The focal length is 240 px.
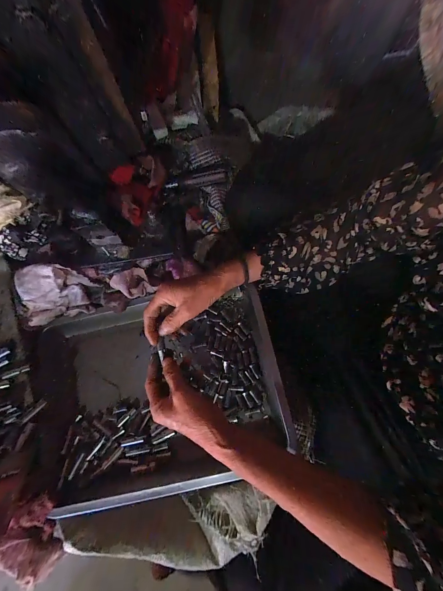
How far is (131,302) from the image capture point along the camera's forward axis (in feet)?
1.290

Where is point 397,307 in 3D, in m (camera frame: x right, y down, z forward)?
(0.273, 0.019, 0.371)

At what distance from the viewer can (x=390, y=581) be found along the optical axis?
209 millimetres

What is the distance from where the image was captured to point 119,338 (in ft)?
1.402

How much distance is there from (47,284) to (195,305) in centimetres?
23.7

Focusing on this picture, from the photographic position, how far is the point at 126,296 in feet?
1.216

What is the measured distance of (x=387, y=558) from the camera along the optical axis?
0.213 meters

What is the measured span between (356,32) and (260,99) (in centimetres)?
23.3

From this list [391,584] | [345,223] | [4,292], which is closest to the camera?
[391,584]

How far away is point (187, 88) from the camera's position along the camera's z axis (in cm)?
42.1

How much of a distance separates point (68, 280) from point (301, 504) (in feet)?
1.391

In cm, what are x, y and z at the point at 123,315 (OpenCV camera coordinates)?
(-16.8, 3.4, 41.1)

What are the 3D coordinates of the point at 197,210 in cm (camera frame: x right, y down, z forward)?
(-4.2, -14.9, 41.8)

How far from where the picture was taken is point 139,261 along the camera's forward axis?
38.1cm

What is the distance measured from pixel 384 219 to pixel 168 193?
0.326 m

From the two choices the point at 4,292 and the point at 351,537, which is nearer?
the point at 351,537

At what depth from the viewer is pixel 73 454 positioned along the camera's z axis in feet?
1.215

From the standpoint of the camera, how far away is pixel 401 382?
0.355m

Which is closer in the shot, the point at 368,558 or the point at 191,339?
the point at 368,558

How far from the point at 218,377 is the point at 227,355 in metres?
0.037

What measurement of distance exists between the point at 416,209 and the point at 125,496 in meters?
0.521

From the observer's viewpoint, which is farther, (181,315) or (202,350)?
(202,350)

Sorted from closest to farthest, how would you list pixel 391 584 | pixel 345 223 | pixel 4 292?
pixel 391 584 < pixel 345 223 < pixel 4 292
